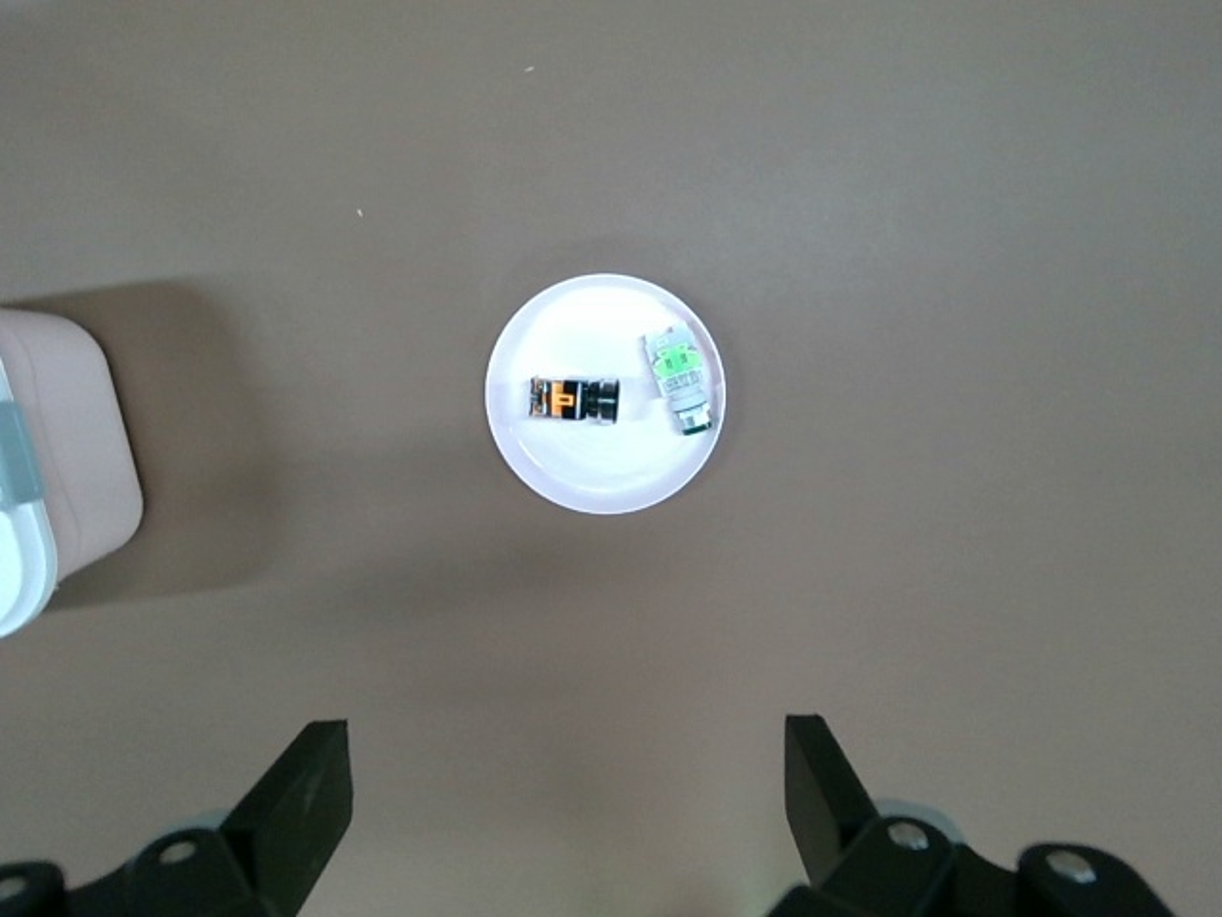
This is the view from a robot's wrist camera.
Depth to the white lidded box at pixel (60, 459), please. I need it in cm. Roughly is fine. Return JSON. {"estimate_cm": 50}
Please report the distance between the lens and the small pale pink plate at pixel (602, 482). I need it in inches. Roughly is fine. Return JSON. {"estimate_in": 23}
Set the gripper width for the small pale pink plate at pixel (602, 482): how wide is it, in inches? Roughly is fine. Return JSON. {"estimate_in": 7}
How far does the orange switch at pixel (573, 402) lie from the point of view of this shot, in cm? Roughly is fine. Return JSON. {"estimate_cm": 55}
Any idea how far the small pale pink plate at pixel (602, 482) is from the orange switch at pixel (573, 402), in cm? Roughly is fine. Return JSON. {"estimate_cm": 8}
